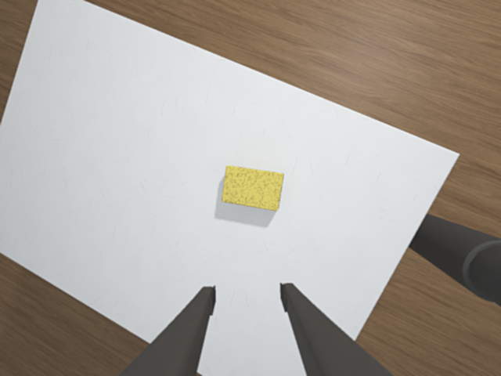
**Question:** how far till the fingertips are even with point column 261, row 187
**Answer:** 28.1 cm

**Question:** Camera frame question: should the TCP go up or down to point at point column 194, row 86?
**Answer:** up

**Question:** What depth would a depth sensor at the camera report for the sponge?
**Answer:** 42.3 cm

